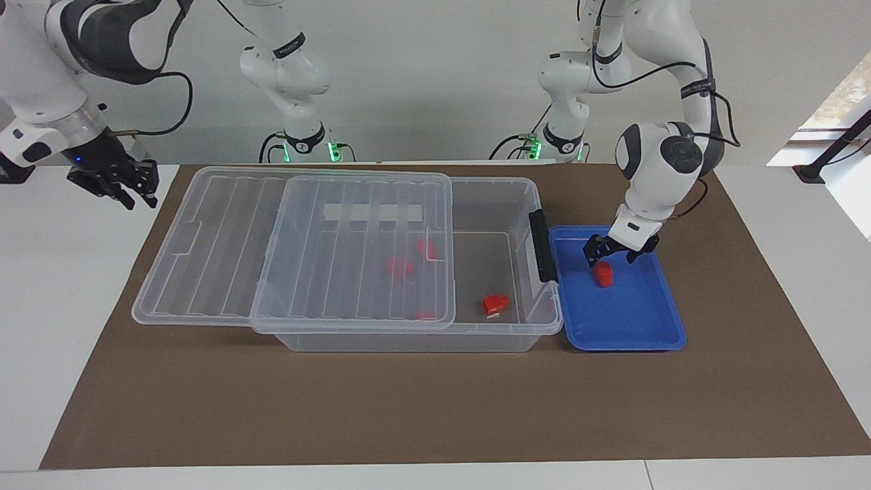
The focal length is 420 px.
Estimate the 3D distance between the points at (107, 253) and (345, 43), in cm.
105.3
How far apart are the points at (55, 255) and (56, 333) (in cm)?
22.8
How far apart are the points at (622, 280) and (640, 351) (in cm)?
18.3
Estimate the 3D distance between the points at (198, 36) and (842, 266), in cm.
213.8
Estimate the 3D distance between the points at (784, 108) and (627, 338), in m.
1.732
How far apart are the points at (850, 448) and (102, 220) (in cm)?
177.4
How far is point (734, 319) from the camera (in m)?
0.973
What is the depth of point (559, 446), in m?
0.802
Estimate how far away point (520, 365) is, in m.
0.898
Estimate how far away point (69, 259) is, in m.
1.026
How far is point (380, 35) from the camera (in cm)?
155.5
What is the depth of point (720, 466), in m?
0.791
